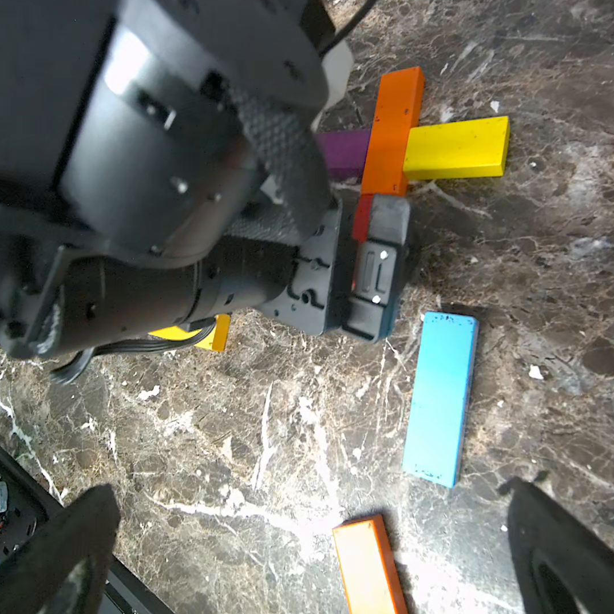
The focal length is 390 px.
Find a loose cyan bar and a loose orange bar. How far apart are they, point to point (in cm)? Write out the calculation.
Loose cyan bar: at (441, 395), depth: about 21.6 cm
Loose orange bar: at (366, 569), depth: about 21.8 cm
Gap across the image: about 10.1 cm
Depth gap = 21.8 - 21.6 = 0.2 cm
Distance = sqrt(gap across the image^2 + depth gap^2) = sqrt(10.1^2 + 0.2^2) = 10.1 cm
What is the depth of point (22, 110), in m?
0.076
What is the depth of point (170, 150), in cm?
8.2
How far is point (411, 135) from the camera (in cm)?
26.1
